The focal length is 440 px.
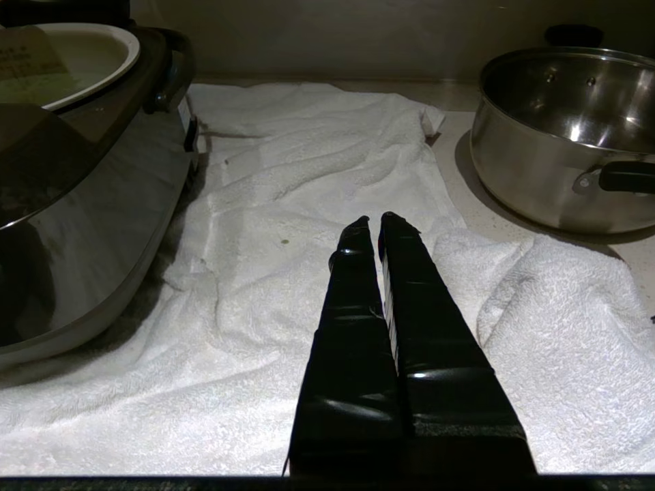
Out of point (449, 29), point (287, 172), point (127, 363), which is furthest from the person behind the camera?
point (449, 29)

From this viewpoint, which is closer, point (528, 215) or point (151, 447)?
point (151, 447)

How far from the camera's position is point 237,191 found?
475 mm

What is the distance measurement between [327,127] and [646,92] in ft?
1.24

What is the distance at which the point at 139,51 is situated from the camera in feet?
1.25

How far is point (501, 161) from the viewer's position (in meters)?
0.43

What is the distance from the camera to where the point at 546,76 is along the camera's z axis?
52.9 cm

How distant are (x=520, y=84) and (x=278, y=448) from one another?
0.48m

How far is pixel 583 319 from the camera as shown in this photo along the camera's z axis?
10.59 inches

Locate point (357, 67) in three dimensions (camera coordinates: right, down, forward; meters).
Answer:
(0.046, -0.269, 0.664)

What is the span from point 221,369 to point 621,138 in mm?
511

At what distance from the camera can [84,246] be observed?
0.28 m

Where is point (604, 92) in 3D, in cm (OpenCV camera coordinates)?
(33.7, -18.6, 51.6)

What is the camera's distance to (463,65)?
0.64 metres

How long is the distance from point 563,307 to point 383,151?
316 millimetres

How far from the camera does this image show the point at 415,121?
576 millimetres

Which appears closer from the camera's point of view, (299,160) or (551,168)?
(551,168)

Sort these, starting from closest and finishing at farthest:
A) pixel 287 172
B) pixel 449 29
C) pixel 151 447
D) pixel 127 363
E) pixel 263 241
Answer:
pixel 151 447 < pixel 127 363 < pixel 263 241 < pixel 287 172 < pixel 449 29

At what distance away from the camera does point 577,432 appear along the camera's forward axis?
244 millimetres

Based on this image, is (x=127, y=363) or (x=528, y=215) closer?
(x=127, y=363)

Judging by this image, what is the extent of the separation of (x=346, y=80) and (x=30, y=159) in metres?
0.51

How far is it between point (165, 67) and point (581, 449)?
423mm

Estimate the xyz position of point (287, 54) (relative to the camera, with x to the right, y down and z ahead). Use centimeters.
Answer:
(-5.9, -28.6, 66.2)
